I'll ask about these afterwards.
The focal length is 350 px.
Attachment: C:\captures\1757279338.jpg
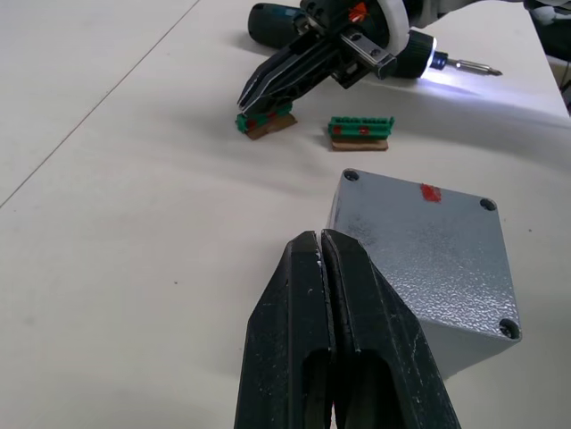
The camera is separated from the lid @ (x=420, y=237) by 0.145 meters.
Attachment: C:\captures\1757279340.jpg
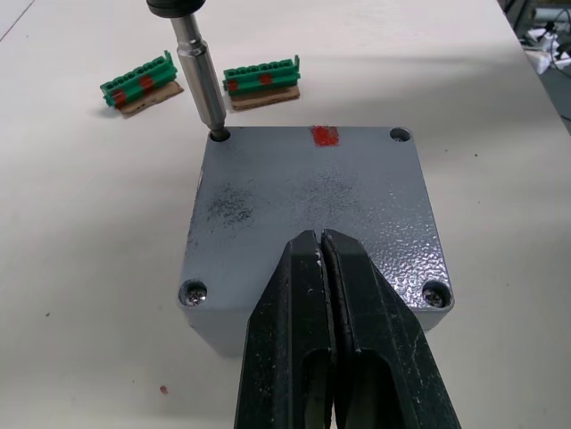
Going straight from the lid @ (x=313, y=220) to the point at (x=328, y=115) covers 0.116 meters.
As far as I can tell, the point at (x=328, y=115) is 0.205 meters from the camera.
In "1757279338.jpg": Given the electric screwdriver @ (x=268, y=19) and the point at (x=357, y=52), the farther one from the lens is the electric screwdriver @ (x=268, y=19).
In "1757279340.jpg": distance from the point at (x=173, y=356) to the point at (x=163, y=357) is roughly 0.004 meters
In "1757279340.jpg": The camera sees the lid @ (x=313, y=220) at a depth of 0.107 meters.
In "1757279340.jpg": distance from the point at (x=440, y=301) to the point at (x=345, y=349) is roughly 0.047 meters
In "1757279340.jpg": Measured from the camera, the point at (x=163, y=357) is 0.128 meters away.
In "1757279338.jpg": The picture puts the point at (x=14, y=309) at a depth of 0.168 meters.
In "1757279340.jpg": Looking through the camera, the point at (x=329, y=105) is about 0.209 meters away.
